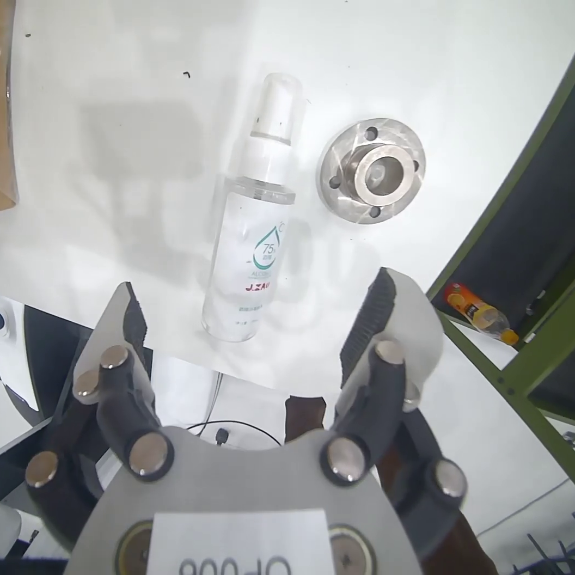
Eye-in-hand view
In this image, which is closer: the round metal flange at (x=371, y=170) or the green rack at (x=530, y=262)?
round metal flange

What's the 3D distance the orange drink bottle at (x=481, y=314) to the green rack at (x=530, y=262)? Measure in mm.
240

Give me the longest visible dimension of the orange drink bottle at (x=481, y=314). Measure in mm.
201

